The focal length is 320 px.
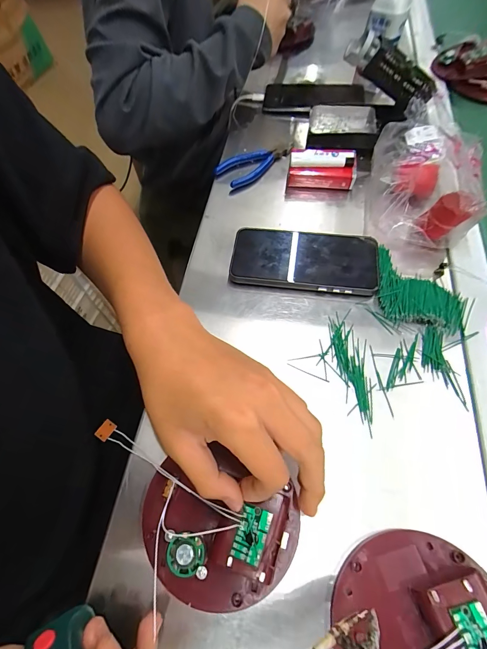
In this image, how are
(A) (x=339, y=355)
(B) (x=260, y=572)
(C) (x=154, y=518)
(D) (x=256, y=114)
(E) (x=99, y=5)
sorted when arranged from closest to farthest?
(B) (x=260, y=572)
(C) (x=154, y=518)
(A) (x=339, y=355)
(E) (x=99, y=5)
(D) (x=256, y=114)

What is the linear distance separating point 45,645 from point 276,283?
1.099 feet

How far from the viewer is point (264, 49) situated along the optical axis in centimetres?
50.0

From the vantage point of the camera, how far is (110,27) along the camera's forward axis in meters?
0.427

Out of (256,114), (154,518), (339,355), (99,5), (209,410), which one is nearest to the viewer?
(209,410)

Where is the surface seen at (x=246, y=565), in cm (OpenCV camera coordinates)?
(0.2, 16.9, 21.8)

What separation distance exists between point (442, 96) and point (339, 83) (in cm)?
21.3

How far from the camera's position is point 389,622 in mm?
215

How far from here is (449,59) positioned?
56.4 cm

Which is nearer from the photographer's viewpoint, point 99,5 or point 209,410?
point 209,410

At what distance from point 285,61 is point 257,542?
2.520ft

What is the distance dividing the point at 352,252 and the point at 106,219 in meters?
0.264

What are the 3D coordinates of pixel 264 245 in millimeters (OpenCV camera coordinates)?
(23, -91, 378)

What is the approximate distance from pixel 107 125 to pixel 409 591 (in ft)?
2.033

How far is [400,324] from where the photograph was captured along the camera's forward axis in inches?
13.23

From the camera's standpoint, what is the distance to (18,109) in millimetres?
235

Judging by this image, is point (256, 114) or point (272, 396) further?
point (256, 114)

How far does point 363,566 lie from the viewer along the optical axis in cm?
23.1

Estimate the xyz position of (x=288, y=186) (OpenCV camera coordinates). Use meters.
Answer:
(0.060, -0.186, 0.447)

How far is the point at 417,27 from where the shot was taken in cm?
65.8

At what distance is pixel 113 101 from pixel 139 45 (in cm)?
7.6

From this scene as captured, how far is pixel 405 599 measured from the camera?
8.73 inches

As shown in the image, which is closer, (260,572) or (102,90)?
(260,572)
